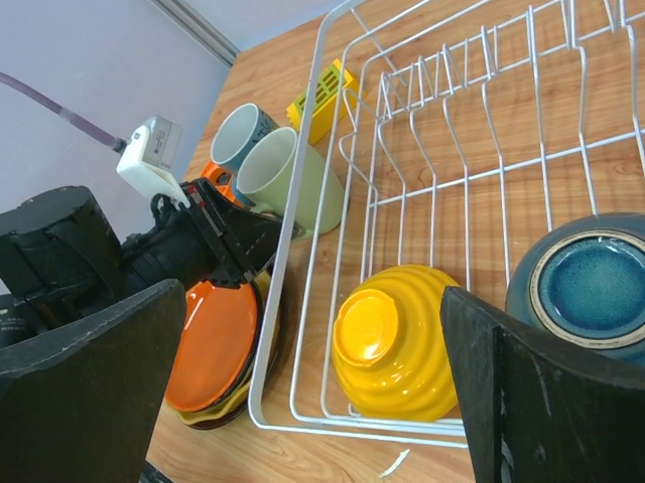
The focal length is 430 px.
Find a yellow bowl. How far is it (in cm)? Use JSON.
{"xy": [390, 357], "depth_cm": 28.6}
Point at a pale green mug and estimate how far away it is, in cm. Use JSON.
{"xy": [268, 196], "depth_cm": 41.6}
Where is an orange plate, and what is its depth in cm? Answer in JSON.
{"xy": [221, 326], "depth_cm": 46.9}
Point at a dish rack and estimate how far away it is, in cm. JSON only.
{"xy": [562, 103], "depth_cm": 36.6}
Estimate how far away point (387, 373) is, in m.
0.289
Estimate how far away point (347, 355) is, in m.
0.305
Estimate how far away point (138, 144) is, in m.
0.329
